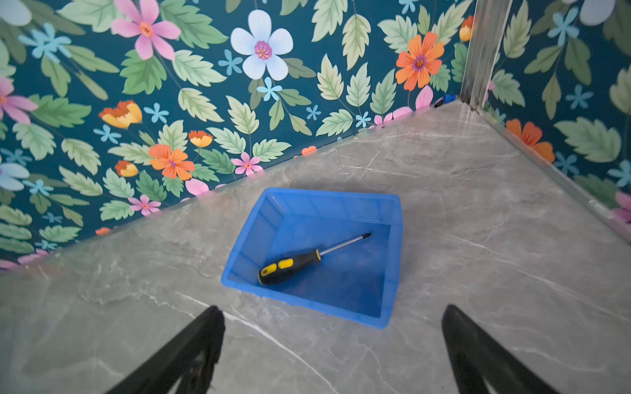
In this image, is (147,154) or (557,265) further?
(147,154)

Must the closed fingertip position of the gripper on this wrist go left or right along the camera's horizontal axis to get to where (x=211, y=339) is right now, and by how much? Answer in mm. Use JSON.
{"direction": "left", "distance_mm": 44}

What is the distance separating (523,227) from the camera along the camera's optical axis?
0.836ft

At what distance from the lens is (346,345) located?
237 millimetres

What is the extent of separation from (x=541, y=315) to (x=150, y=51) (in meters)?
0.54

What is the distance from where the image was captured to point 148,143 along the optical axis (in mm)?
388

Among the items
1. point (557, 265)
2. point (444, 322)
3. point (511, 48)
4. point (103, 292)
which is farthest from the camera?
point (103, 292)

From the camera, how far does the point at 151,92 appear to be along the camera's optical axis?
335 mm

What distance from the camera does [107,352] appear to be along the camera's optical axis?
31.6 cm

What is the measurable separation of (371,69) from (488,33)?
0.605 ft

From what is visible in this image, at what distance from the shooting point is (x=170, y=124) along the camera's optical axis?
1.223ft

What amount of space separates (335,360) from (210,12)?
16.49 inches

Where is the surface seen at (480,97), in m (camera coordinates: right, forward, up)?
(0.285, 0.408, 0.162)

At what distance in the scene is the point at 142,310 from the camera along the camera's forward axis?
339 millimetres

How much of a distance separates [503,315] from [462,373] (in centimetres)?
19.0

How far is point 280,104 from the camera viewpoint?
0.38 m

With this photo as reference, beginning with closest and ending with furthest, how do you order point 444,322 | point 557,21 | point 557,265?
point 444,322 → point 557,265 → point 557,21

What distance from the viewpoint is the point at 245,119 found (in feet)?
1.28

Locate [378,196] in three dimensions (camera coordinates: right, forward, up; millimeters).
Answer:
(63, 262, -6)

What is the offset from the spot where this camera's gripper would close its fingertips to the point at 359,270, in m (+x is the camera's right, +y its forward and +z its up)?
(0.042, 0.180, -0.042)

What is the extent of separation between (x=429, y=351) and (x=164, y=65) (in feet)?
1.53

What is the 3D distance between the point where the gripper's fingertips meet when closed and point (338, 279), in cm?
18.8

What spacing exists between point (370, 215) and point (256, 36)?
28.3 cm

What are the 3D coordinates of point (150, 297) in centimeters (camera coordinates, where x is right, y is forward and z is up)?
(-27.9, 34.9, -15.8)

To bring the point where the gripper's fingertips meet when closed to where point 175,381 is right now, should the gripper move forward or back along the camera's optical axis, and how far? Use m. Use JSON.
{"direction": "back", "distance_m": 0.026}

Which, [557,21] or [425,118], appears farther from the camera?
[425,118]

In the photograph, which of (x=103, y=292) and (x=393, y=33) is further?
(x=103, y=292)
